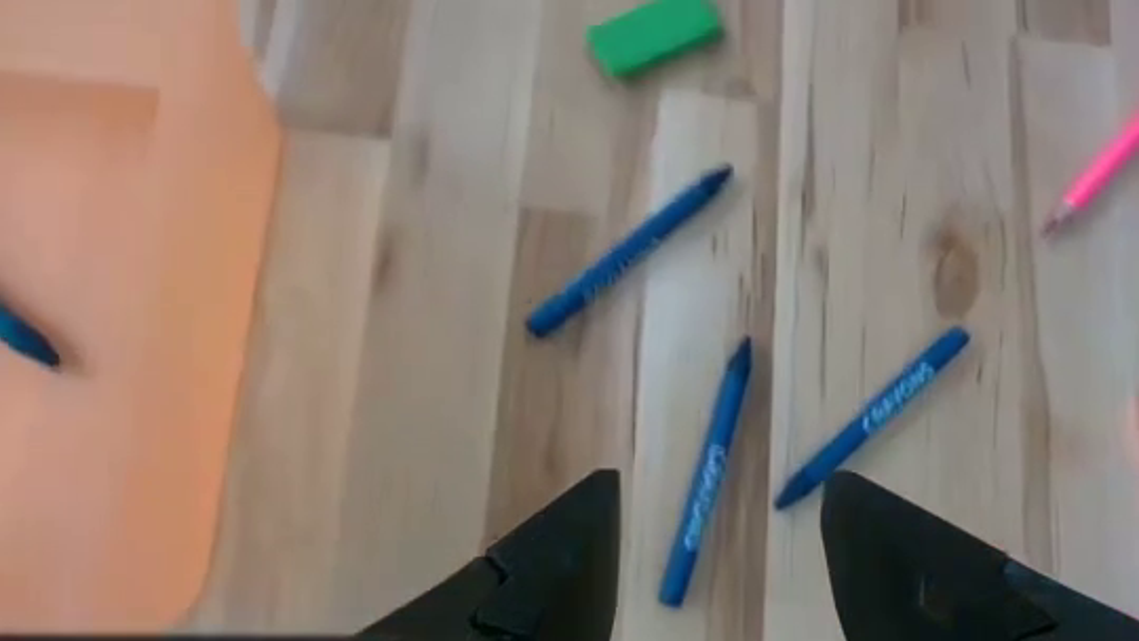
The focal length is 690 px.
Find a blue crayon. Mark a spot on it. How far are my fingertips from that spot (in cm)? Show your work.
Where the fingertips would meet: pixel (734, 505), depth ≈ 11.0 cm
Blue crayon: pixel (916, 376), depth ≈ 22.7 cm
Ahead = object depth - fingertip depth = 22.7 - 11.0 = 11.7 cm
Right of the fingertips ≈ 7.2 cm
Down from the fingertips ≈ -2.2 cm
Straight-line distance = sqrt(ahead^2 + right^2 + down^2) = sqrt(11.7^2 + 7.2^2 + (-2.2)^2) = 13.9 cm
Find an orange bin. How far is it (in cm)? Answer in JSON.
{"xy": [133, 119], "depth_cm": 21.7}
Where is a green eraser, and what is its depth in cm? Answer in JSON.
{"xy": [659, 32], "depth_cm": 24.0}
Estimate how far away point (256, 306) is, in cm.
21.2
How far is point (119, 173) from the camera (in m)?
0.214
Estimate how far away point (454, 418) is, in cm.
21.4
